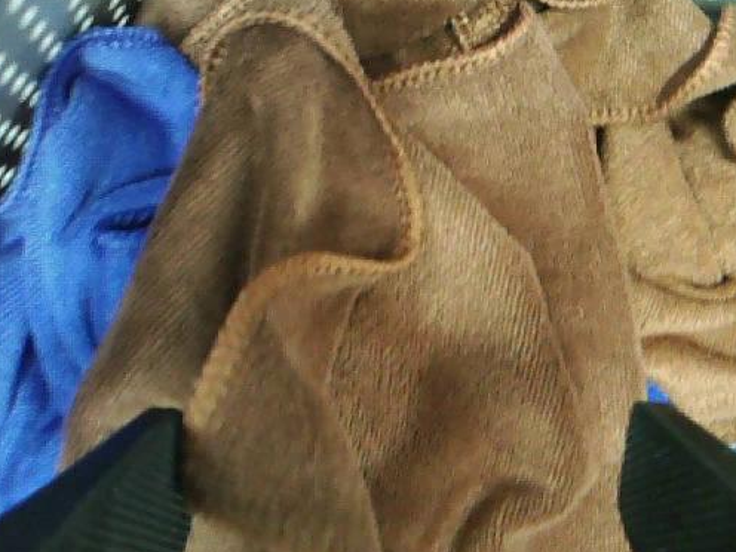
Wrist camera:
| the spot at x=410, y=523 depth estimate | 18.4cm |
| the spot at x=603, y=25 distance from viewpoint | 20.4cm |
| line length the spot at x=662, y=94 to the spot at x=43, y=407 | 18.1cm |
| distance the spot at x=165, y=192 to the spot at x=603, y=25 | 13.0cm |
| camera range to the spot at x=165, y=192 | 16.0cm |
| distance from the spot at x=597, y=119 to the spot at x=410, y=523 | 12.4cm |
